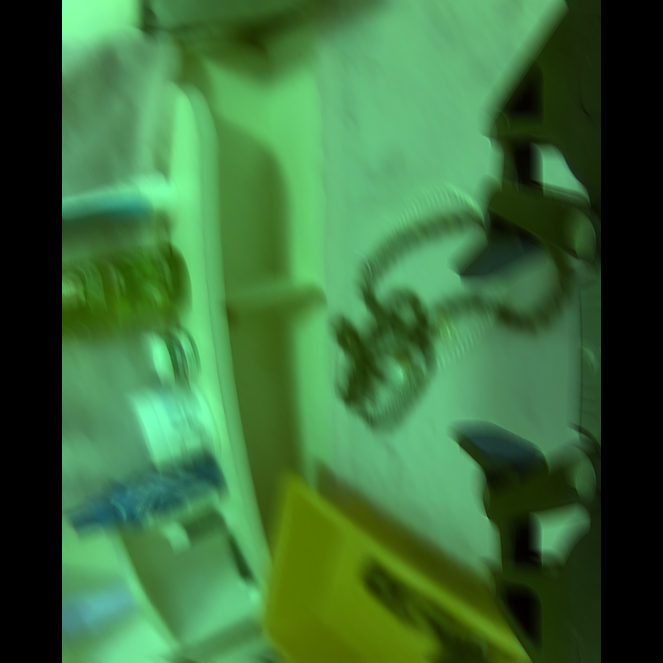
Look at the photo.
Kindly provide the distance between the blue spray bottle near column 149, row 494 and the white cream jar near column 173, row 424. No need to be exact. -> Estimated: 77 millimeters.
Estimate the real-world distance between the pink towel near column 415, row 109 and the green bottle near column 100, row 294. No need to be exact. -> Somewhere around 236 millimeters.
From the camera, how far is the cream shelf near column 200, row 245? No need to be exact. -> 254 millimeters, roughly.
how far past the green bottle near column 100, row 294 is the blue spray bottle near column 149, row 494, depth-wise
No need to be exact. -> By about 59 millimeters.
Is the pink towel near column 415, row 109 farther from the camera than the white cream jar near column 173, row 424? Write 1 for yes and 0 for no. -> 0
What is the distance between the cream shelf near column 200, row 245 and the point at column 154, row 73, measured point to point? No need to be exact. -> 159 millimeters or so.
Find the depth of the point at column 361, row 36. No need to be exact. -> Somewhere near 224 millimeters.
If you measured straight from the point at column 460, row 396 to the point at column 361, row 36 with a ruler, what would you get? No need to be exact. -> 249 millimeters or so.
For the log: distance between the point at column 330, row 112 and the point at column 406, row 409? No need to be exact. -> Roughly 221 millimeters in a straight line.
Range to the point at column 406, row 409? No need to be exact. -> Maybe 273 millimeters.
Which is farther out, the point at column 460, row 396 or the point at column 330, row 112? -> The point at column 330, row 112 is more distant.
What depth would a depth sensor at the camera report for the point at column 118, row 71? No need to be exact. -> Somewhere near 239 millimeters.
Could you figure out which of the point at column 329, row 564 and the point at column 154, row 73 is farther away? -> The point at column 329, row 564 is further.
